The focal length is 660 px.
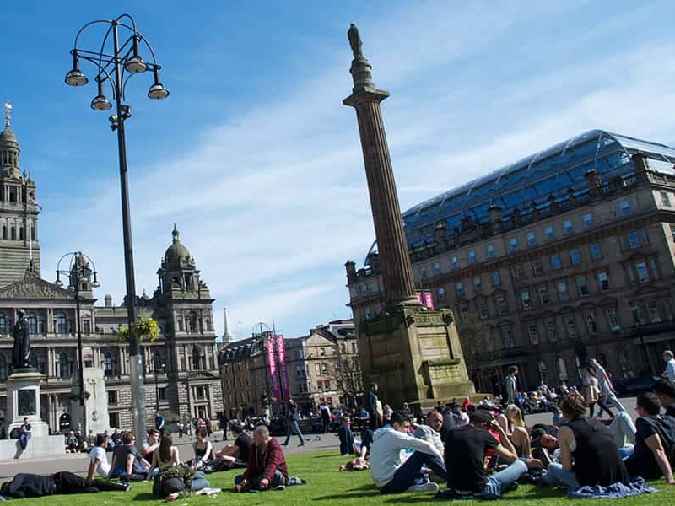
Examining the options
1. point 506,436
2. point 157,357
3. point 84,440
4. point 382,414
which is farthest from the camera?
point 157,357

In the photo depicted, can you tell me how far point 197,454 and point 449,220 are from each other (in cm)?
6514

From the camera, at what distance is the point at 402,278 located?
21.5 meters

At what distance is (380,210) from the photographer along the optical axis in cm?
2240

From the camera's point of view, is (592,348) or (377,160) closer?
(377,160)

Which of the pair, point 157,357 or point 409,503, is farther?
point 157,357

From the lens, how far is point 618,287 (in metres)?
56.3

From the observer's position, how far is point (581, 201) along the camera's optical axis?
199ft

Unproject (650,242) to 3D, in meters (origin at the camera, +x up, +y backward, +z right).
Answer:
(0.79, -54.77, 22.90)

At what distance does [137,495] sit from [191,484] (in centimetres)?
102

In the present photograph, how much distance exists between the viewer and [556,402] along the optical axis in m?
30.1

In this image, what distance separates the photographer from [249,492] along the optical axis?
9278 millimetres

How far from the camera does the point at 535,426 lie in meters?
10.7

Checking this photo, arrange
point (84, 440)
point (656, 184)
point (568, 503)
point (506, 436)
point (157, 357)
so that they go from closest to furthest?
1. point (568, 503)
2. point (506, 436)
3. point (84, 440)
4. point (656, 184)
5. point (157, 357)

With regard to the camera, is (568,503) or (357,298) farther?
(357,298)

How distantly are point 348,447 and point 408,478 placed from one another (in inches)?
316

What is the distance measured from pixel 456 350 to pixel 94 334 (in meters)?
60.6

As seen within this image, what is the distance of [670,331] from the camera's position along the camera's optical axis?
5226 cm

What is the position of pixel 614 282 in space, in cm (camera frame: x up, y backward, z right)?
(-228, -5673, 2115)

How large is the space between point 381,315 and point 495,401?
716 cm

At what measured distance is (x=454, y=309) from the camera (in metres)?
67.7

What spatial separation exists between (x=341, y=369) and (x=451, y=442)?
72.6m

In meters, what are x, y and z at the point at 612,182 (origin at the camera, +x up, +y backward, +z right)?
(5.69, -58.55, 21.70)
